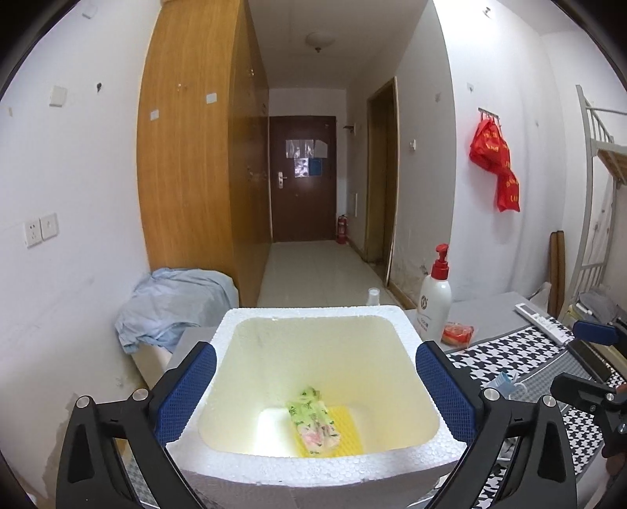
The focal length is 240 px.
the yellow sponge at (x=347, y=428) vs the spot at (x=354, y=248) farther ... The spot at (x=354, y=248)
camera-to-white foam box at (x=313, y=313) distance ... 0.234 m
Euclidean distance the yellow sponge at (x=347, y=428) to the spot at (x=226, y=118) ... 1.346 m
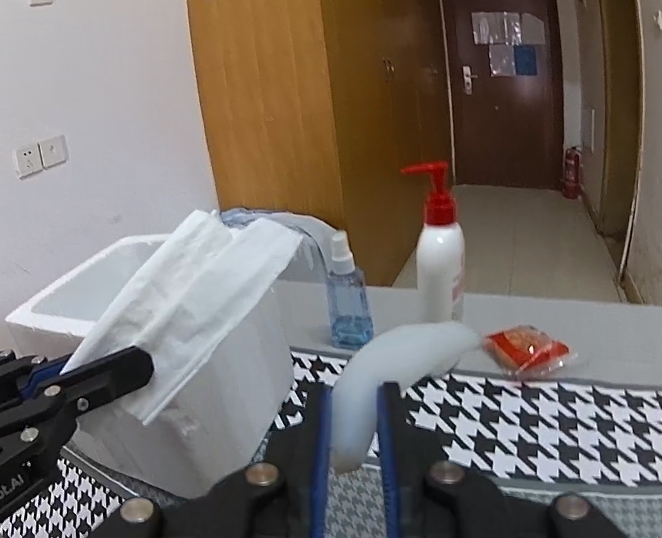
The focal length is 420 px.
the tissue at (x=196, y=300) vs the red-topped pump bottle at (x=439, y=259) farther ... The red-topped pump bottle
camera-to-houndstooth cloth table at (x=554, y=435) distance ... 0.287 m
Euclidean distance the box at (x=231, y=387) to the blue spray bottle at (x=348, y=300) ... 0.174 m
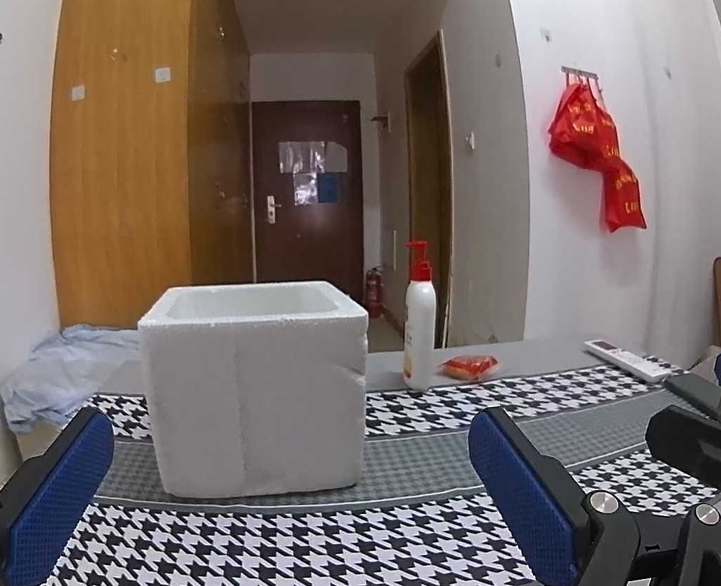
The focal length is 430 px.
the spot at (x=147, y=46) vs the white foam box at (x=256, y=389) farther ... The spot at (x=147, y=46)
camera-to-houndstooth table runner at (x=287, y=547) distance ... 0.279 m
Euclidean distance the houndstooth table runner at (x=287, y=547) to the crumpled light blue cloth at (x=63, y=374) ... 1.188 m
